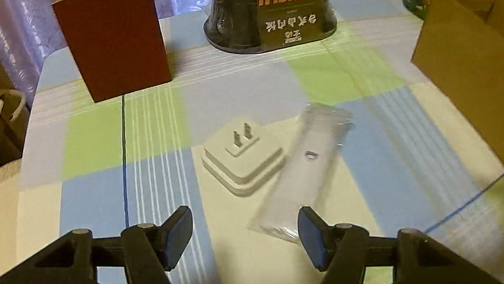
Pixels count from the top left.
Please state which is bigger in real life, the brown cardboard box near (105,5) or the white plug adapter near (243,154).
The brown cardboard box
Which way does the brown cardboard box near (105,5) have to go in the picture to reach the white plug adapter near (243,154)? Up or down?
Down
Which way across the photo must the white plug adapter near (243,154) be dragged so that it reaches the brown cardboard box near (105,5)? Answer right or left.
Left
